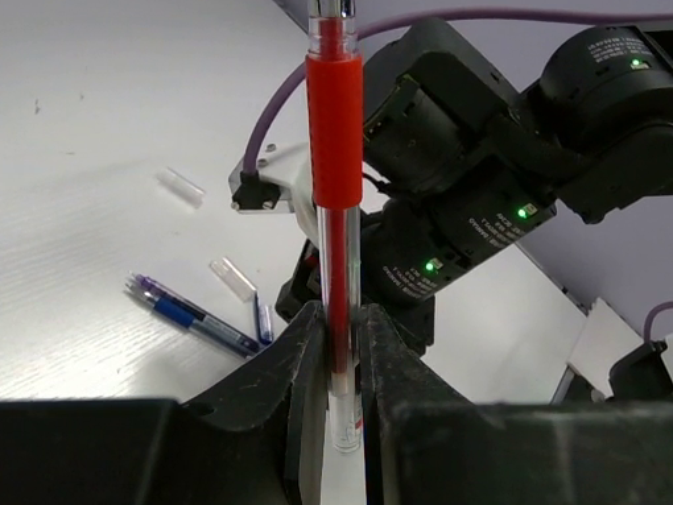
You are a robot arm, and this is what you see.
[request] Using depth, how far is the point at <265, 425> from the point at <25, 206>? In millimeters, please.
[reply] 389 mm
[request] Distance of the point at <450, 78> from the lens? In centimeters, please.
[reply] 21.5 cm
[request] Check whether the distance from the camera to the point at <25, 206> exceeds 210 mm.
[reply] Yep
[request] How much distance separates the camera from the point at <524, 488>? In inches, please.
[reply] 1.2 in
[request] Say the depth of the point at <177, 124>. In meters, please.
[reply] 0.522 m
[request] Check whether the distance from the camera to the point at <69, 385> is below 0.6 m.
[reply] Yep
